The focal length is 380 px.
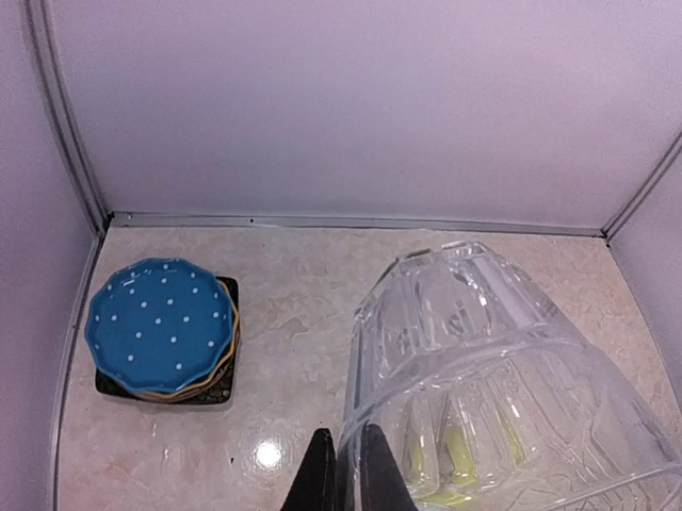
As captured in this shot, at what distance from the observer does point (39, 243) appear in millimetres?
420

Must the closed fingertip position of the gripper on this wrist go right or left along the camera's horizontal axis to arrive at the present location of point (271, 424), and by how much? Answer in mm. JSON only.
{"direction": "left", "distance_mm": 92}

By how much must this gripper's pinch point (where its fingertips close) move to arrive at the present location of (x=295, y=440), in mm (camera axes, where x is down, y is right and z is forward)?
(182, -60, 341)

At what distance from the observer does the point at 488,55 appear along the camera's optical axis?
1.532 ft

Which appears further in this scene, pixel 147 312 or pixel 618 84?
pixel 618 84

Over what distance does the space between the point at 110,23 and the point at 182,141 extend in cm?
21.5

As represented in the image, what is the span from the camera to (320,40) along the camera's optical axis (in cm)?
43.4

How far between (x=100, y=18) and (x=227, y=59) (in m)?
0.188

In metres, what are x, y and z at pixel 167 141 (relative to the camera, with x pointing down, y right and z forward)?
(-0.177, -0.268, 0.518)

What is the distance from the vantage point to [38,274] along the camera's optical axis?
41.8 cm

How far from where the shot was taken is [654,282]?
2.310 feet

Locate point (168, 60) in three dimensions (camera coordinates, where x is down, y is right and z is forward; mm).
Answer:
(-261, -231, 418)

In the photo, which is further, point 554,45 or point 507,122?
point 507,122

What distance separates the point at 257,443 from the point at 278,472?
0.045m

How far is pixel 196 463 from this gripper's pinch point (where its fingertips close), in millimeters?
403

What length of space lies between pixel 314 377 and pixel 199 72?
44.3 cm

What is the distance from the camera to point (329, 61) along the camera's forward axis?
0.459 m

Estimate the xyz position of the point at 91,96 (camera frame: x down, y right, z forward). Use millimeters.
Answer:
(-232, -365, 429)

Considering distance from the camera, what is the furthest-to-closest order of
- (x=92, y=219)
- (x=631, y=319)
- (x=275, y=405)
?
1. (x=631, y=319)
2. (x=92, y=219)
3. (x=275, y=405)

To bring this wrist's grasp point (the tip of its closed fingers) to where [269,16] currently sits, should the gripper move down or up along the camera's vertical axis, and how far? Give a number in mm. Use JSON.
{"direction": "up", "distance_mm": 349}

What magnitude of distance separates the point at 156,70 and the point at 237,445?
50.3cm

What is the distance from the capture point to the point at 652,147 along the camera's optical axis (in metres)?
0.624

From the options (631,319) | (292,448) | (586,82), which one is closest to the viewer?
(292,448)

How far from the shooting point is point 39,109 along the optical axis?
14.97 inches

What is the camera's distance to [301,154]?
581mm

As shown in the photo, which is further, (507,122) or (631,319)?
(631,319)

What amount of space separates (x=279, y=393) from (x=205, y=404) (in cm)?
10.1
